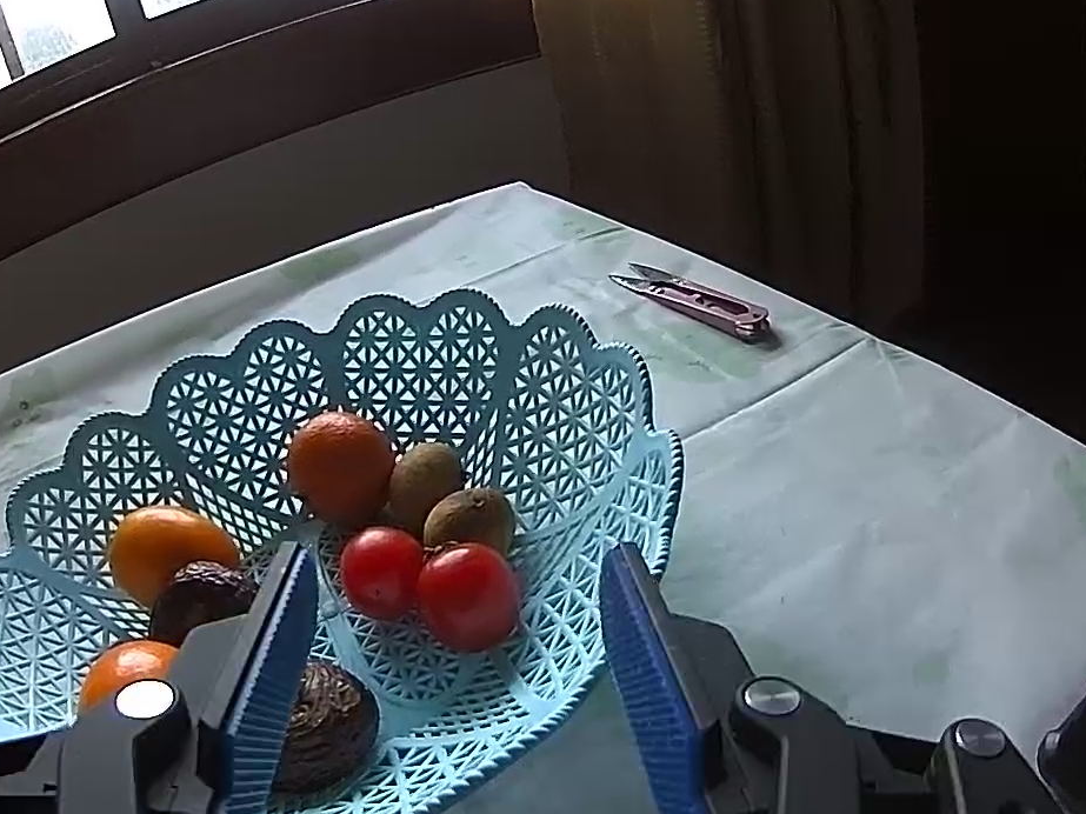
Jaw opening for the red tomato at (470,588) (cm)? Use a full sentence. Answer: Side to side, the width of the red tomato at (470,588) is about 2.6 cm.
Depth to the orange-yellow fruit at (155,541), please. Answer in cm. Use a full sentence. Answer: From the viewpoint of this photo, the orange-yellow fruit at (155,541) is 21.1 cm away.
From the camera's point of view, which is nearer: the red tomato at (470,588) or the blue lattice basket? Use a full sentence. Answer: Of the red tomato at (470,588) and the blue lattice basket, the shallower in depth is the red tomato.
